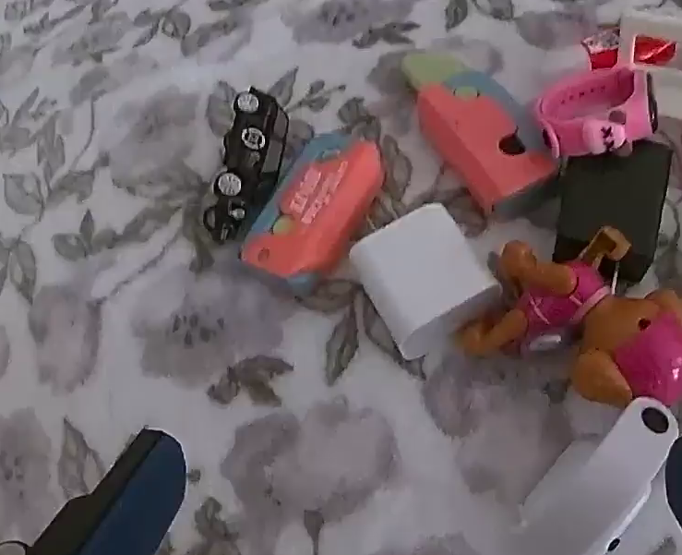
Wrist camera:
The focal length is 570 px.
Prompt: Check which of point (341, 472) and point (209, 119) is farther from the camera.
Response: point (209, 119)

Prompt: Please tell me the depth of point (196, 316) as seen from the camera.
Response: 244 mm

Prompt: Hey, which is nearer the camera, point (252, 13) or point (334, 534)?
Response: point (334, 534)

Prompt: Can you tell how far point (595, 421) is from the camera?
Response: 184 mm

Prompt: Need depth of point (540, 460) from the camera.
Response: 184 mm

